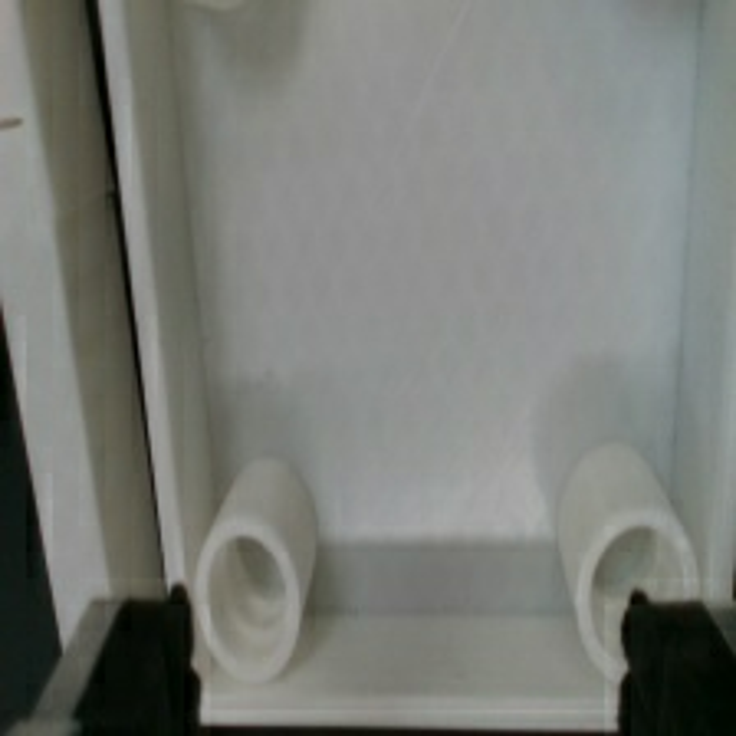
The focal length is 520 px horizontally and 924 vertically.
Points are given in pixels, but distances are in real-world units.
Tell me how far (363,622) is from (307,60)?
4.23 inches

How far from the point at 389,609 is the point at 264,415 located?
0.06 meters

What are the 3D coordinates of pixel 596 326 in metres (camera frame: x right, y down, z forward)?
(0.068, -0.006, 0.159)

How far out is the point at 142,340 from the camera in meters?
0.15

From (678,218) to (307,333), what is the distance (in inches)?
4.46

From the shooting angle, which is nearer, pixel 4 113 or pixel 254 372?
pixel 4 113

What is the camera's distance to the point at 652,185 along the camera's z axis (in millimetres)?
151

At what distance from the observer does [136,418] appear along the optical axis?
0.582ft

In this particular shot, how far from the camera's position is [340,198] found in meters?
0.16

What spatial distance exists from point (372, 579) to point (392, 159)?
0.269ft

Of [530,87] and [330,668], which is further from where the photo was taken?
[330,668]

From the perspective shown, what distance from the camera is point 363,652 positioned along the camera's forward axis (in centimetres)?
17.3

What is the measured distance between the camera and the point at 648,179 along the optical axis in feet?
0.49

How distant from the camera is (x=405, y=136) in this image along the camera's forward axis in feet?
0.51

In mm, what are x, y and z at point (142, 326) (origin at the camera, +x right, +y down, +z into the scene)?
(-65, -6, 147)

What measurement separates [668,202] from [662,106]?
0.02 m

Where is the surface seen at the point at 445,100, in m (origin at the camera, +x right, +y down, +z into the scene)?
(0.021, -0.043, 0.152)

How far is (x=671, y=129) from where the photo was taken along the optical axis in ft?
0.48

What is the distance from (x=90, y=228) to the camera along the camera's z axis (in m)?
0.16

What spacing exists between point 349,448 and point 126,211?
7.8 centimetres
